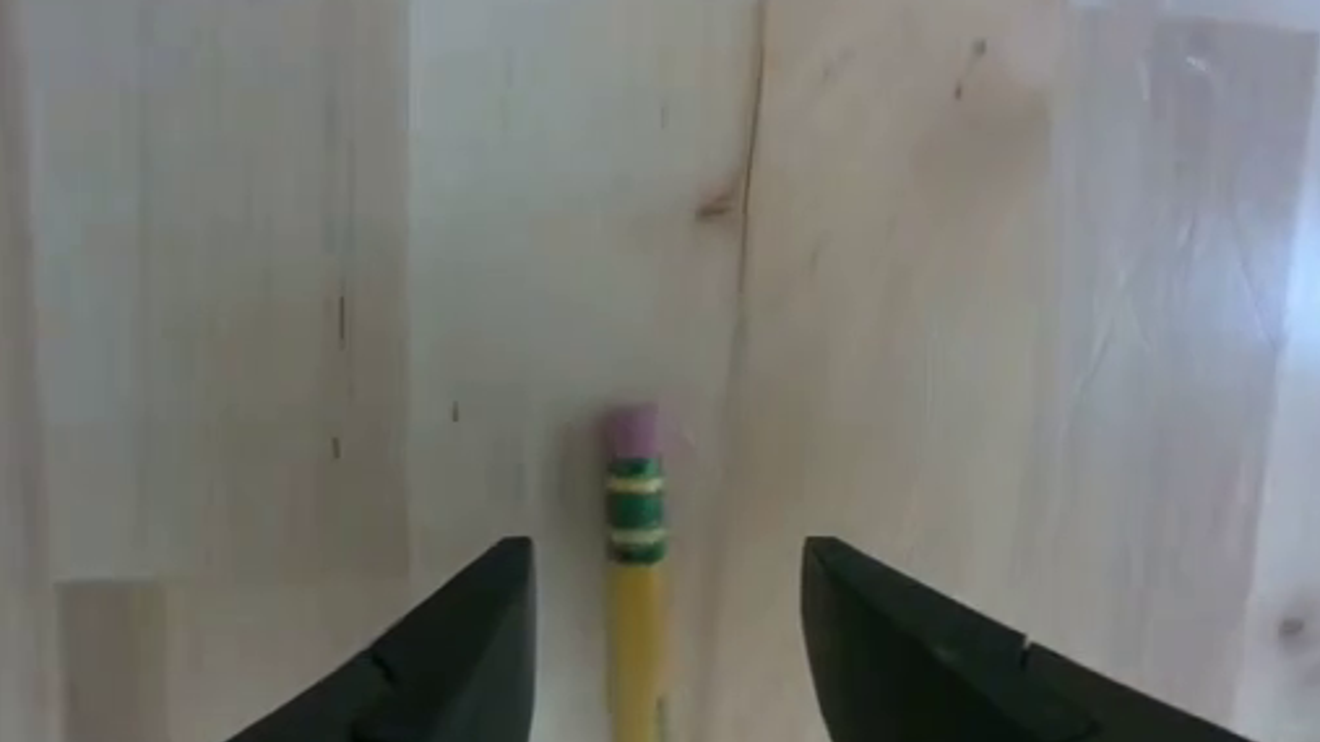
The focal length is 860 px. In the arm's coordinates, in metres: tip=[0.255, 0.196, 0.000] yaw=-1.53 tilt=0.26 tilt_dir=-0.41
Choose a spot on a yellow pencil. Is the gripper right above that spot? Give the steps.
Yellow pencil: at (639, 693)
Going straight down, the gripper lands at: (673, 552)
Error right in the image ≈ -0.005 m
Error up in the image ≈ -0.020 m
Image right, in the arm's axes = (cos(yaw), sin(yaw)) = (cos(-1.53), sin(-1.53)) = (0.041, -0.999)
Image up, in the arm's axes = (-sin(yaw), cos(yaw)) = (0.999, 0.041)
Move = error right × image right + error up × image up = -0.005 × (0.041, -0.999) + (-0.020) × (0.999, 0.041) = (-0.020, 0.004) m
New position = tip + move = (0.255, 0.196) + (-0.020, 0.004) = (0.235, 0.200) m
Length of the move = √((-0.020)² + 0.004²) = 0.02040 m
Lined up (within 0.02 m)? 0.02040 ≥ 0.02, so no
